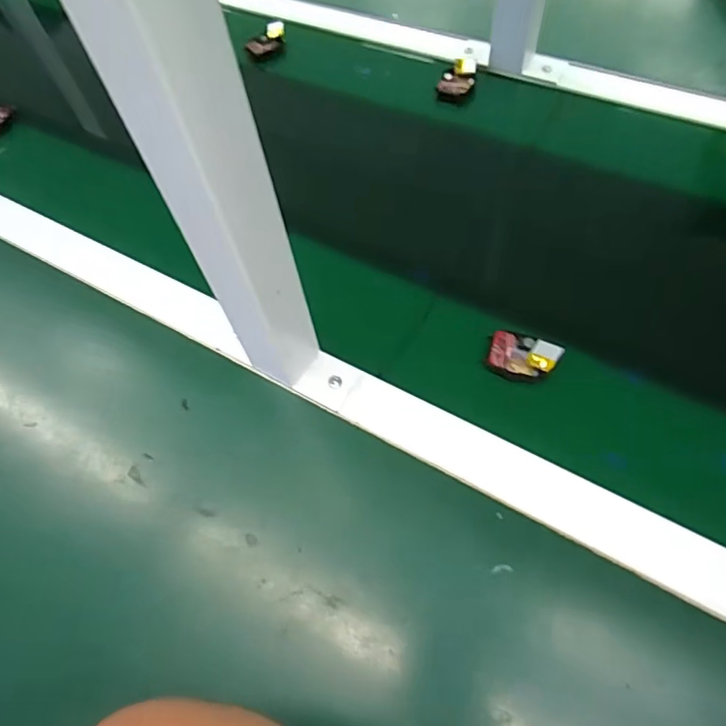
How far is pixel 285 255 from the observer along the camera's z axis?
31.8cm

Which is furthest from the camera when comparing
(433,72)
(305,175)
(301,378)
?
(305,175)

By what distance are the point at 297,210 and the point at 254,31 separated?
0.713 feet

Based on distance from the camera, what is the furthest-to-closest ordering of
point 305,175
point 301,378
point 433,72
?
point 305,175, point 433,72, point 301,378

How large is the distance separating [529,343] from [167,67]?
0.992 feet

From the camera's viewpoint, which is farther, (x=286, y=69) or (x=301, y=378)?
(x=286, y=69)

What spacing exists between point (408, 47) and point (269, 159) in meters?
0.214

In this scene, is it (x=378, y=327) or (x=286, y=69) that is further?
(x=286, y=69)

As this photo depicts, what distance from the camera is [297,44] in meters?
0.648

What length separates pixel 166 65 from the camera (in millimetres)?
195

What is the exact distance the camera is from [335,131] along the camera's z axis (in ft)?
2.163

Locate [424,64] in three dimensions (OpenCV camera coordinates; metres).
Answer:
(0.070, -0.344, 0.612)

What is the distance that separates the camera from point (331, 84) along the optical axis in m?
0.633

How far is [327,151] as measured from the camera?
26.51 inches

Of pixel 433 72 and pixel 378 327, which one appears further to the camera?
pixel 433 72

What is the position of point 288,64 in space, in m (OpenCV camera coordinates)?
(-0.091, -0.364, 0.647)

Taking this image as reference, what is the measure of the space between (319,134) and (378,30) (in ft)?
0.442

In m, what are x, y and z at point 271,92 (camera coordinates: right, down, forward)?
(-0.110, -0.326, 0.641)

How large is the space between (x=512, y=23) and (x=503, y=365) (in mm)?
385

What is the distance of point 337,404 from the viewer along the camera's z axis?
398 mm

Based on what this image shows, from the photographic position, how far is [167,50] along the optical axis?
19.3cm

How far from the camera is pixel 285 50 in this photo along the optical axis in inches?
25.59
